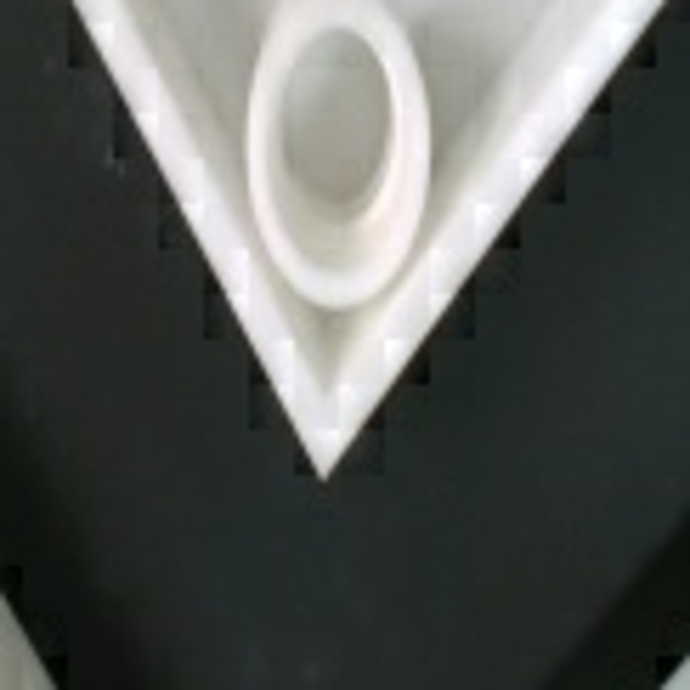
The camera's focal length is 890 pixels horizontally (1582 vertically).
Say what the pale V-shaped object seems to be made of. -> It seems to be made of smooth plastic.
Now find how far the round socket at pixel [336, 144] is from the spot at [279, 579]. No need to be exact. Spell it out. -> two inches
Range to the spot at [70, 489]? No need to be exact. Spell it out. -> eight inches
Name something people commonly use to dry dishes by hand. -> People commonly use a tea towel.
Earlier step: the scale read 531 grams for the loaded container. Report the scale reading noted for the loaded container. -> The scale read 531 grams.
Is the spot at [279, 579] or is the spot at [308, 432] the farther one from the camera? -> the spot at [279, 579]
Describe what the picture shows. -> A blurry close-up shows the pointed corner of a white, raised-edge object with an oval-looking ring inside it, against a dark surface.
